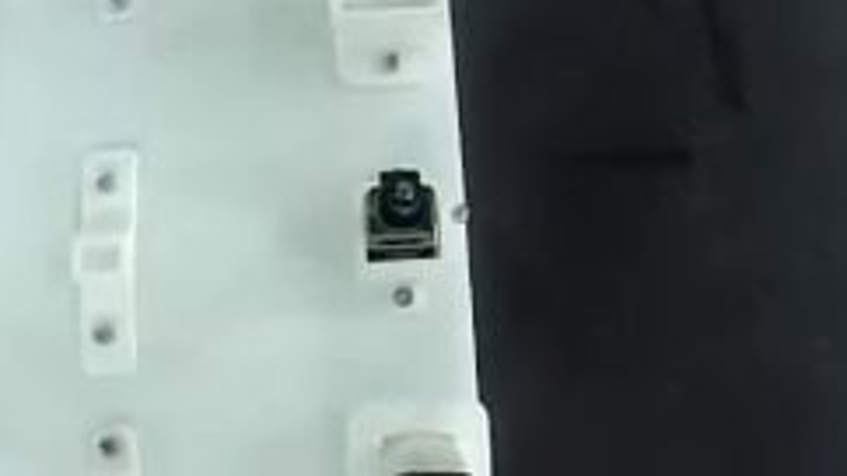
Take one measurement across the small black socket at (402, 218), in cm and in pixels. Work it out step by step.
Physical size ≈ 2.0 cm
Edge pixels: (398, 169), (405, 256)
Size in the image = √((405 - 398)² + (256 - 169)²) = 87 px
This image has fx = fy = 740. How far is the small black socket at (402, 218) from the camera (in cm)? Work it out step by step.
Depth = focal length × physical size / size in the image = 740 × 2.0 / 87 = 17.0 cm
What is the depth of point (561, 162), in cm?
20.1
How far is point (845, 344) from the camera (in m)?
0.20
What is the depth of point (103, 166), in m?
0.18
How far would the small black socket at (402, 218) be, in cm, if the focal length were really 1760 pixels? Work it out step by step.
Depth = focal length × physical size / size in the image = 1760 × 2.0 / 87 = 40.5 cm
